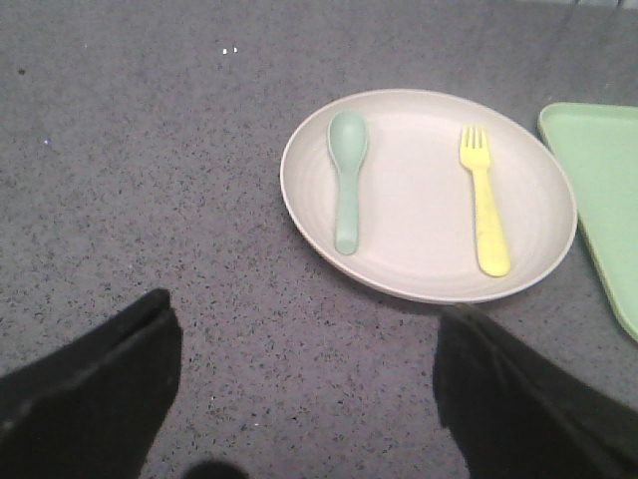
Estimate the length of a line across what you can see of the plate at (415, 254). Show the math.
True size ~ 21.9 cm
Edges: (283, 158), (573, 235)
Size in pixels = sqrt((573 - 283)**2 + (235 - 158)**2) = 300 px
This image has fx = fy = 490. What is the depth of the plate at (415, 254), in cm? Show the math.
Depth = focal length * true size / size in pixels = 490 * 21.9 / 300 = 35.8 cm
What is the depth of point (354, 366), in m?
0.303
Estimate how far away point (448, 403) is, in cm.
10.3
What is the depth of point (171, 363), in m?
0.101
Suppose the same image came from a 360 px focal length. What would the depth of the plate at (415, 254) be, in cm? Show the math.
Depth = focal length * true size / size in pixels = 360 * 21.9 / 300 = 26.3 cm
